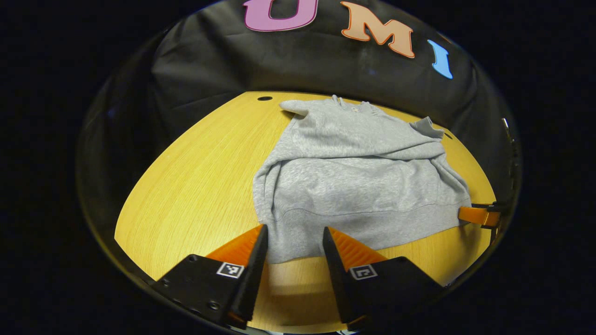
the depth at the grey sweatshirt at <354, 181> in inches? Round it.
7 in
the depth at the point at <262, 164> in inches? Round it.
7 in
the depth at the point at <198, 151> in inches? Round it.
9 in
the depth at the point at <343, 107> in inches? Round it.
15 in
